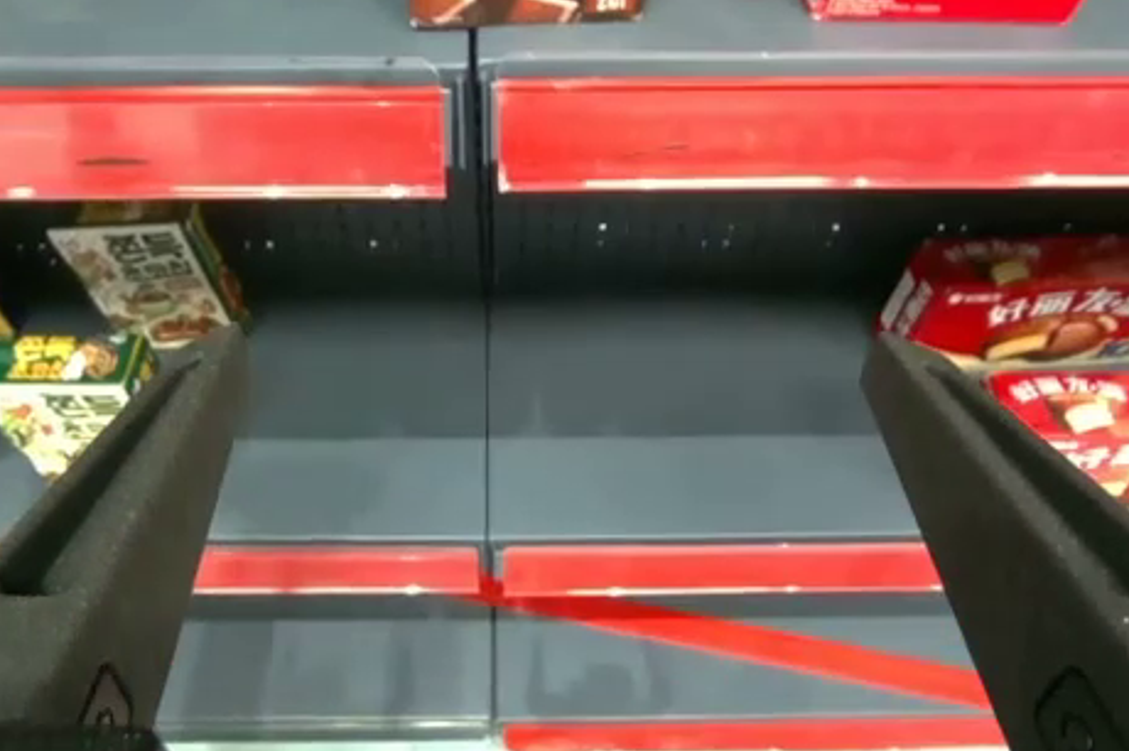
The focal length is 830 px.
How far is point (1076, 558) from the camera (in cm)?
8.4
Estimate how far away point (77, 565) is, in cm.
8.1
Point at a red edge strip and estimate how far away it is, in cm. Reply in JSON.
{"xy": [155, 143], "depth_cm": 30.4}
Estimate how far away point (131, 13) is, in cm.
31.8
